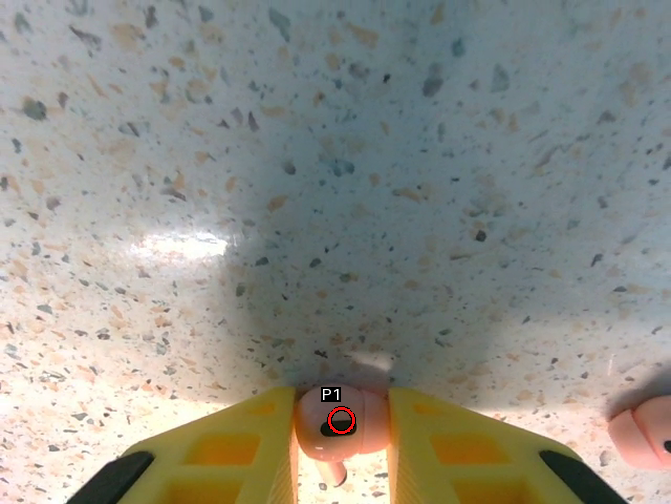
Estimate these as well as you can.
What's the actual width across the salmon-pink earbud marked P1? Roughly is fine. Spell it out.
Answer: Two centimetres
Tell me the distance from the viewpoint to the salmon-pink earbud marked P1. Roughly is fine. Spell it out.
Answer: Eight centimetres
